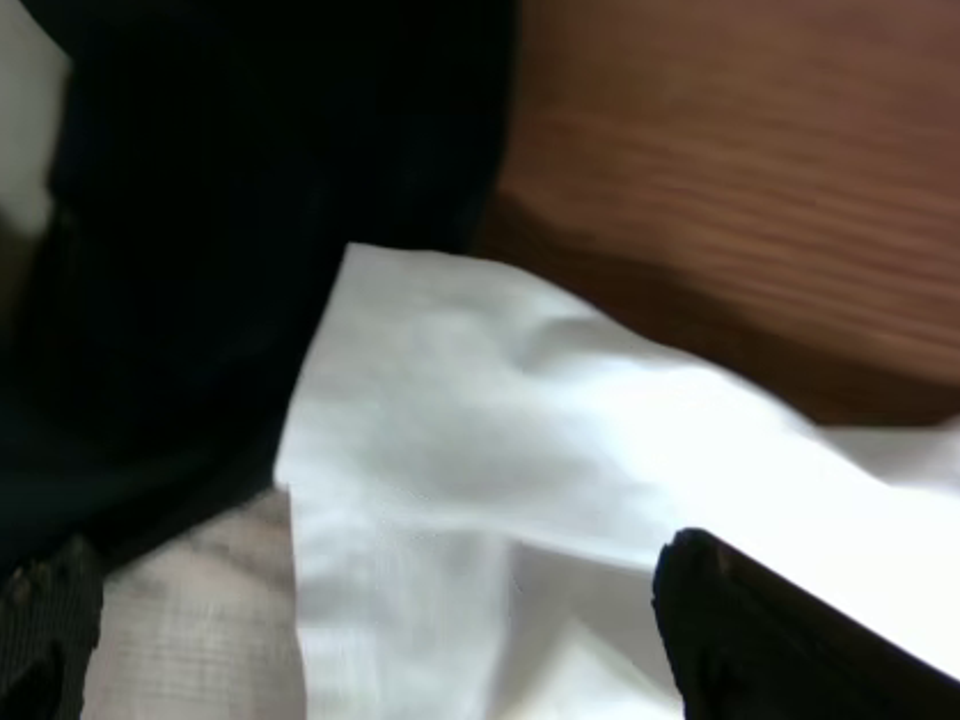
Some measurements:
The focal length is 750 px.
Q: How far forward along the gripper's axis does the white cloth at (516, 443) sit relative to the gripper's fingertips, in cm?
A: about 7 cm
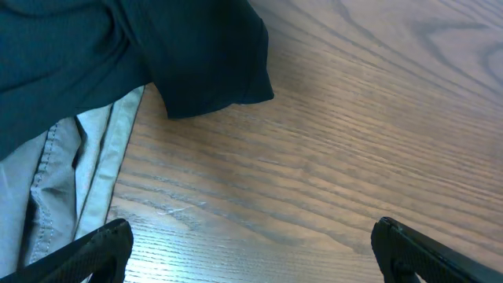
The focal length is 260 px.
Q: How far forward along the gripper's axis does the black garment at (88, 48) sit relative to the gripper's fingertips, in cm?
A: about 11 cm
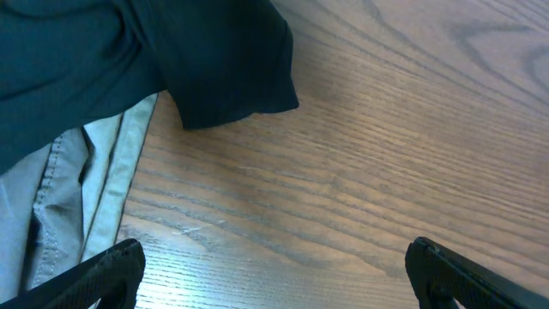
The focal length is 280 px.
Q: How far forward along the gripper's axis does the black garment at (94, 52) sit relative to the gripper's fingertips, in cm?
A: about 11 cm
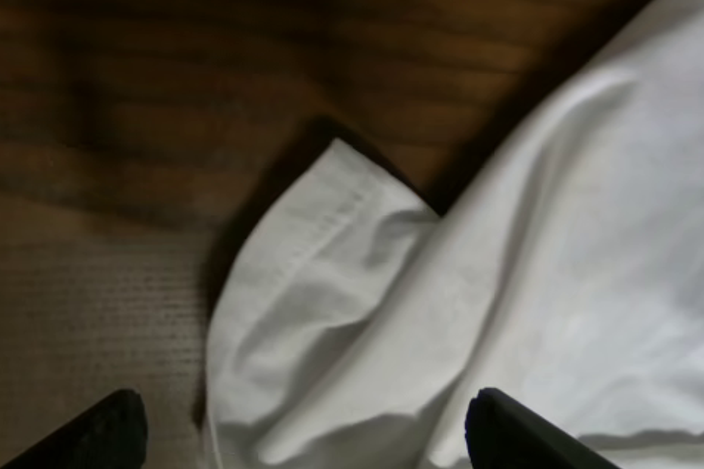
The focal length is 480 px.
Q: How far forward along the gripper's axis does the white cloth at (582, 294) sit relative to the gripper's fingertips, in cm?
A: about 7 cm
